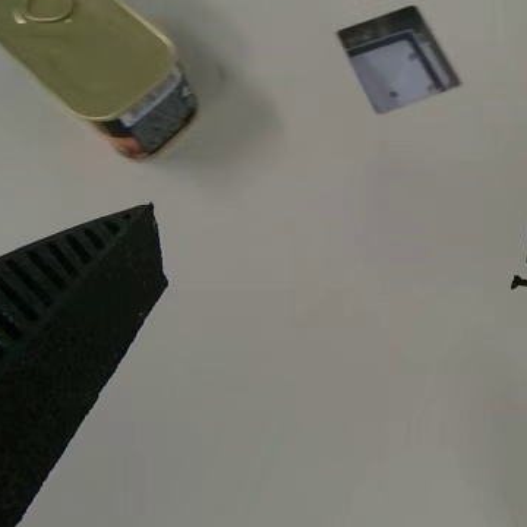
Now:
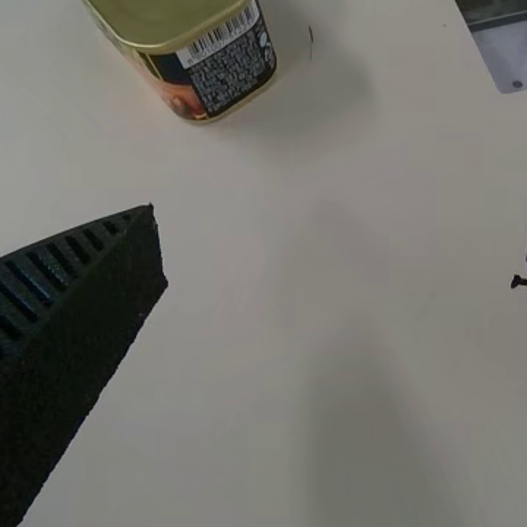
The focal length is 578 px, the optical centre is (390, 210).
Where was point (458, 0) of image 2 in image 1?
[339, 33]
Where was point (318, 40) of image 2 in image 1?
[229, 77]
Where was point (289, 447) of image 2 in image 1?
[250, 396]
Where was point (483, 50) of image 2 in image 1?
[361, 72]
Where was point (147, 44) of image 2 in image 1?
[99, 116]
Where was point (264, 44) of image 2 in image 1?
[186, 94]
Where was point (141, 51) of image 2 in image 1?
[94, 121]
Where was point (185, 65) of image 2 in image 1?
[127, 124]
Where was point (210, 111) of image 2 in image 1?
[149, 151]
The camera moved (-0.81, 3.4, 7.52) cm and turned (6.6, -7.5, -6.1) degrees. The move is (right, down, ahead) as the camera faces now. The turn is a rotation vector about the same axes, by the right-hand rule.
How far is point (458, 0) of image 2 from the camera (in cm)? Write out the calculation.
Match in image 1: (339, 33)
Lens distortion: small
Without the rotation = (339, 33) rotated by (-6.6, 7.5, 6.1) degrees = (430, 103)
Disparity in y = 103 - 0 = 103 px
Pixels from centre = 103 - 210 = -107 px
Depth = (focal length · move down - pixels from centre · move ahead) / disparity = (578 · 3.4 - (-107) · 7.52) / 103 = (1965.2 - (-804.64)) / 103 = 2769.84 / 103 = 26.9 cm
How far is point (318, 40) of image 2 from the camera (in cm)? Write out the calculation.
Match in image 1: (229, 77)
Lens distortion: small
Without the rotation = (229, 77) rotated by (-6.6, 7.5, 6.1) degrees = (321, 136)
Disparity in y = 136 - 40 = 96 px
Pixels from centre = 136 - 210 = -74 px
Depth = (focal length · move down - pixels from centre · move ahead) / disparity = (578 · 3.4 - (-74) · 7.52) / 96 = (1965.2 - (-556.48)) / 96 = 2521.68 / 96 = 26.3 cm
